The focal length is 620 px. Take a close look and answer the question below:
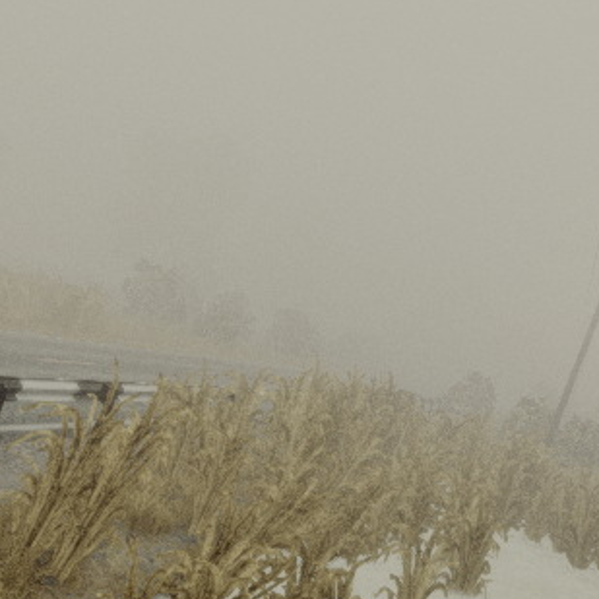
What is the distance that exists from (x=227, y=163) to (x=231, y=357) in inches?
1283

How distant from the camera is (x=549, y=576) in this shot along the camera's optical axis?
1164cm

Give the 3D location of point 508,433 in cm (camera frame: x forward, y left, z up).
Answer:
(3184, -1096, -687)

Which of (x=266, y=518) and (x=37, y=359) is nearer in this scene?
(x=266, y=518)

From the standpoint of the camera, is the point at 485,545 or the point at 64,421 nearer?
the point at 64,421

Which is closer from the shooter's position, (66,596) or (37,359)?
(66,596)

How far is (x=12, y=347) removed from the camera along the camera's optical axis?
14.5 meters

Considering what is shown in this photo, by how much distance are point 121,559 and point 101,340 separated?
17356 mm

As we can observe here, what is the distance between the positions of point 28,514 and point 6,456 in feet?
10.7

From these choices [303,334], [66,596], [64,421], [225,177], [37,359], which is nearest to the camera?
[64,421]

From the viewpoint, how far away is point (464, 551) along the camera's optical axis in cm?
875

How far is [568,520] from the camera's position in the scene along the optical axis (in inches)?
485

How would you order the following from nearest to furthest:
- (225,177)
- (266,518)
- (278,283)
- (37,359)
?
(266,518), (37,359), (225,177), (278,283)

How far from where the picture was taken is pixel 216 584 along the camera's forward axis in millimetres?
4909

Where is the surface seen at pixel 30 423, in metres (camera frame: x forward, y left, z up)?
(9.39, 3.85, -1.77)

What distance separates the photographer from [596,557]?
12.0 metres

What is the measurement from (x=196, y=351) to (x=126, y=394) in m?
18.7

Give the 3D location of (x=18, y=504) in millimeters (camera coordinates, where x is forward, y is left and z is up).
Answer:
(5230, 2221, -1627)

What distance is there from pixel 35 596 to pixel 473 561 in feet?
19.5

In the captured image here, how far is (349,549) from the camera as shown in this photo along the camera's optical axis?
874 centimetres

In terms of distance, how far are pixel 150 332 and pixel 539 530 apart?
64.5 feet

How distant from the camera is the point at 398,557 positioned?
1022cm

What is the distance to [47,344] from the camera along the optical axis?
16.7m
